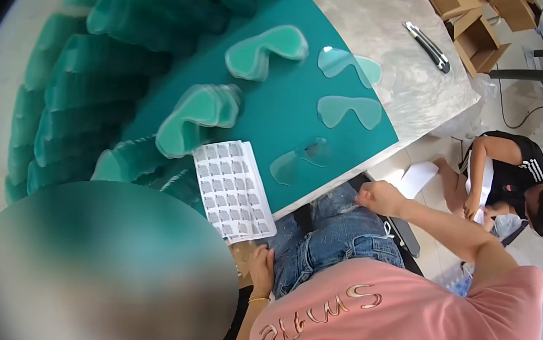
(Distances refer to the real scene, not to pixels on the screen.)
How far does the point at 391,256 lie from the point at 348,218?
14.5 centimetres

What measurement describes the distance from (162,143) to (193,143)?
2.56 inches

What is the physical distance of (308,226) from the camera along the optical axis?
697 millimetres

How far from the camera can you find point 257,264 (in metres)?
0.518

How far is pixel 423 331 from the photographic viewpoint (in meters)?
0.099

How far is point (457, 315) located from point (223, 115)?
432 mm

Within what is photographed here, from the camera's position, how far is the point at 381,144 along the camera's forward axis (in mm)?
488

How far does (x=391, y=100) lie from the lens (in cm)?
45.3

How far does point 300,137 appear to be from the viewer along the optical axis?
1.680 ft

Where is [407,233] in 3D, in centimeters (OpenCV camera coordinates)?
(47.0, 21.5, 62.5)

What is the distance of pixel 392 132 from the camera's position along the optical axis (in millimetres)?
471

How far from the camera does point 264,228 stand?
56.2 centimetres

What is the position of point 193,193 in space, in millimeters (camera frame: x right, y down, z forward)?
(-203, 59, 540)

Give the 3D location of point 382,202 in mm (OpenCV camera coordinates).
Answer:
(224, 63, 398)

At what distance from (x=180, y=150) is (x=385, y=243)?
43.7 cm

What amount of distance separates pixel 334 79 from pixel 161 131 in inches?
15.32

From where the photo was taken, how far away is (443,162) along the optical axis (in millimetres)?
1096
